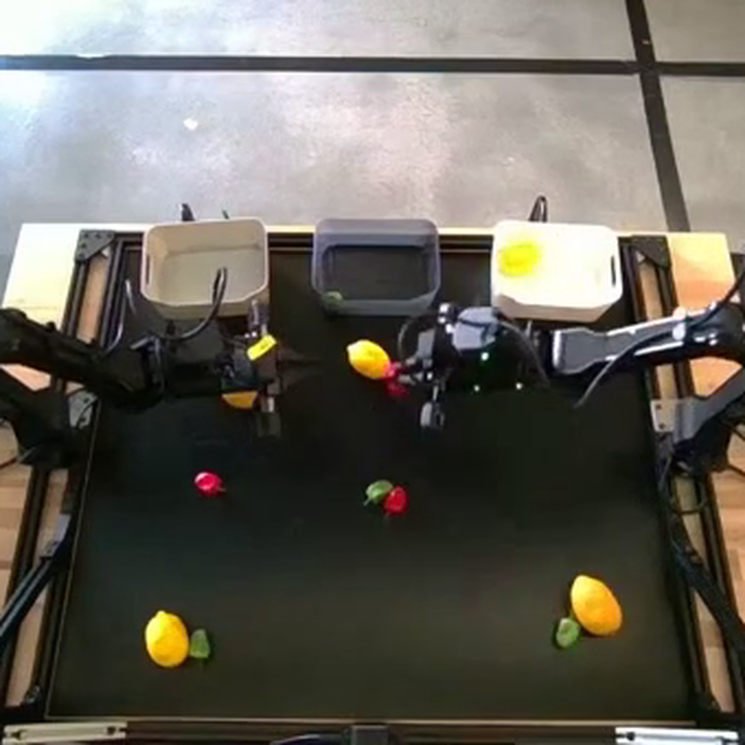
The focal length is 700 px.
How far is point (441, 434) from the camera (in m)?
0.908
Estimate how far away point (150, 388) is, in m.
0.868
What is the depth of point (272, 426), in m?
0.911
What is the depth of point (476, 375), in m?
0.886
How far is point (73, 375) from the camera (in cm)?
80.0
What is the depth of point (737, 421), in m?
0.852
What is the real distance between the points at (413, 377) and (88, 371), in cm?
41.3
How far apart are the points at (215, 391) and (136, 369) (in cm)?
10.4
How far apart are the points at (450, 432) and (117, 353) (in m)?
0.431
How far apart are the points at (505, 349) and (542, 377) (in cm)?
5.6
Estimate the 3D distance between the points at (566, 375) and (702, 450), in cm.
25.2
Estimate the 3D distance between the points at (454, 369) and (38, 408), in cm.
53.3
